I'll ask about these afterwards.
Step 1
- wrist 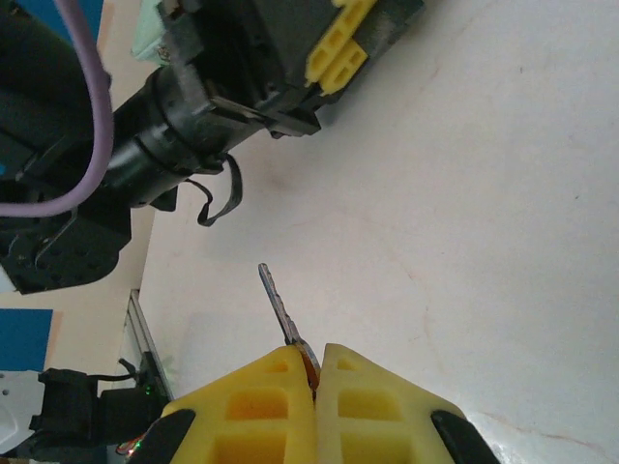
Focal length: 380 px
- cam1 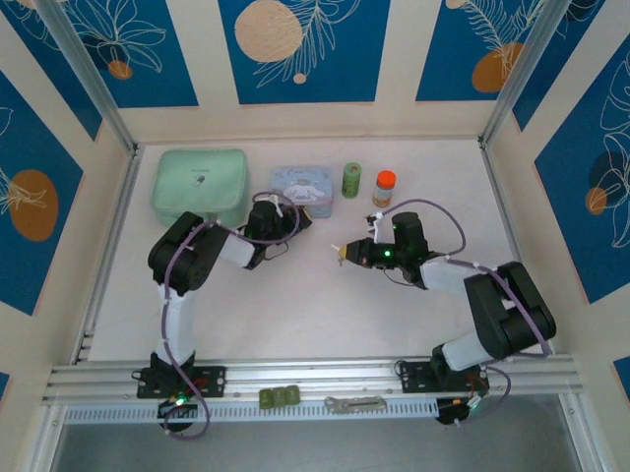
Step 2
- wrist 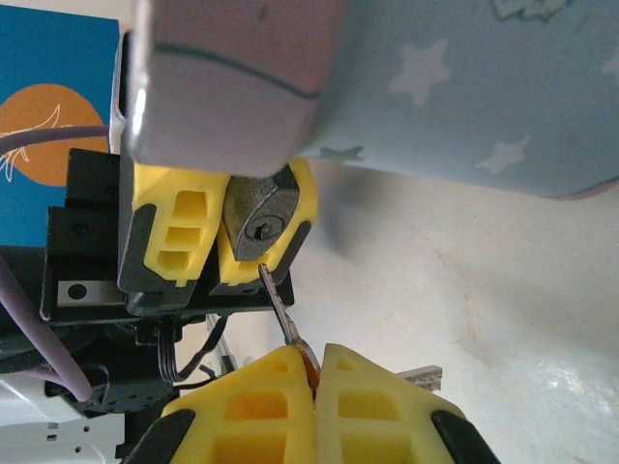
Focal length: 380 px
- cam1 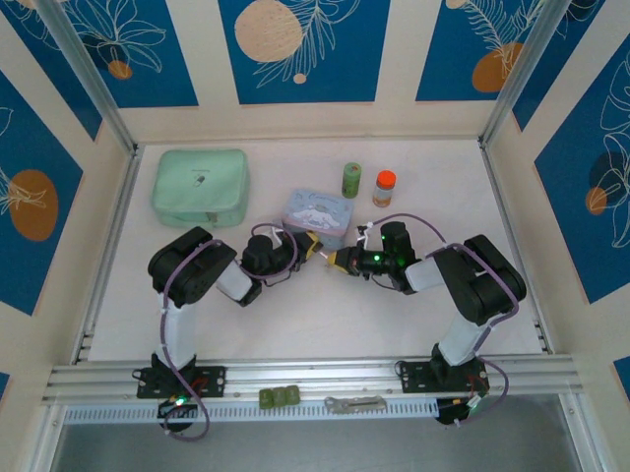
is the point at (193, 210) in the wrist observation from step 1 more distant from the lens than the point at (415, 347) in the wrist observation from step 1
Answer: yes
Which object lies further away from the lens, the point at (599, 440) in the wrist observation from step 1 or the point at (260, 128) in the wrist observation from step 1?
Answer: The point at (260, 128) in the wrist observation from step 1, I'd say.
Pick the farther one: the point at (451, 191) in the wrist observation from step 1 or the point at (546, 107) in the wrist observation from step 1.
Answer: The point at (451, 191) in the wrist observation from step 1, by depth.
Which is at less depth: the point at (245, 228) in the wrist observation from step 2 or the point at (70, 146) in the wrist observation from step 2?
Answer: The point at (245, 228) in the wrist observation from step 2 is closest.
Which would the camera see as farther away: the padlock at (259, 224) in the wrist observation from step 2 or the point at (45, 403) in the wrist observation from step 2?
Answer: The point at (45, 403) in the wrist observation from step 2 is the more distant one.
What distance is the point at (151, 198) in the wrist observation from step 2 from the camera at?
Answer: Approximately 10.3cm.
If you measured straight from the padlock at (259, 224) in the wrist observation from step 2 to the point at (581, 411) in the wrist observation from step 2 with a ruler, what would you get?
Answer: 9.1cm
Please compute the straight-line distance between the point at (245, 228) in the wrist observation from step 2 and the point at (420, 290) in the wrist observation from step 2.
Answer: Approximately 6.8cm.
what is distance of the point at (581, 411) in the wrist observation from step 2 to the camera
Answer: About 8.6cm.
